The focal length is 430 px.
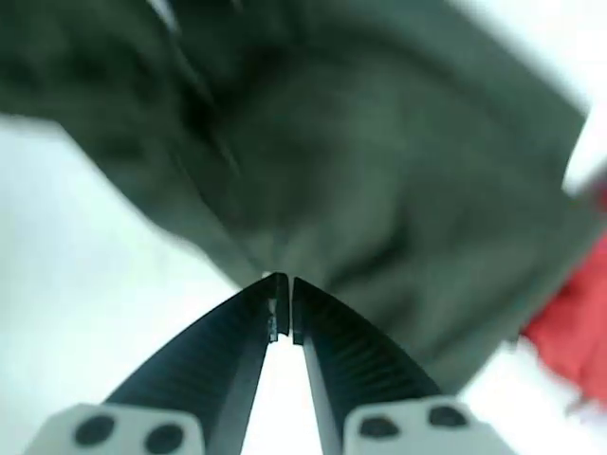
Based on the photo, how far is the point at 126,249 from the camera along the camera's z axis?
159 millimetres

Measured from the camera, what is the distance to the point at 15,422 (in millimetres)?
176

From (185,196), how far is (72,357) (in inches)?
3.25

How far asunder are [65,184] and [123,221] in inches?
0.88

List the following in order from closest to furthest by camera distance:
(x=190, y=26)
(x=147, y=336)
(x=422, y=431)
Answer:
(x=422, y=431) < (x=190, y=26) < (x=147, y=336)

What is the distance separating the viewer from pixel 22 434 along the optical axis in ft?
0.582

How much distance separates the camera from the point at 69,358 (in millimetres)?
170

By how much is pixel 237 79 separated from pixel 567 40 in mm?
115

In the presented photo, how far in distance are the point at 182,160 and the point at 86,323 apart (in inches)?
3.00

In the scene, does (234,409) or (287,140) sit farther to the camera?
(287,140)

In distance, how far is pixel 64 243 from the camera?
156 mm

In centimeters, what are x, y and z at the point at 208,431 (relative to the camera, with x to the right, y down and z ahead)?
(-1.6, 3.7, 7.6)

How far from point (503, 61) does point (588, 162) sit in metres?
0.054

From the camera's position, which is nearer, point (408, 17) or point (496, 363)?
point (408, 17)

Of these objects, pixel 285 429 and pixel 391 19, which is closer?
pixel 391 19

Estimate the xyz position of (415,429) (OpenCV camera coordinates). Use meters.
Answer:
(0.020, 0.036, 0.074)

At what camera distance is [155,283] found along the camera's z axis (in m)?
0.164

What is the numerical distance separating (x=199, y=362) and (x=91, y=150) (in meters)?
0.087

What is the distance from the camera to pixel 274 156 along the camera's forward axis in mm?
144

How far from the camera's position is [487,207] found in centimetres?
15.4

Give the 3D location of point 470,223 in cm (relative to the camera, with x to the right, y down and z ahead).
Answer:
(6.2, 0.0, 15.4)

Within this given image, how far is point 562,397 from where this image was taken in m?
0.198

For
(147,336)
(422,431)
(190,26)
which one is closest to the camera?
(422,431)
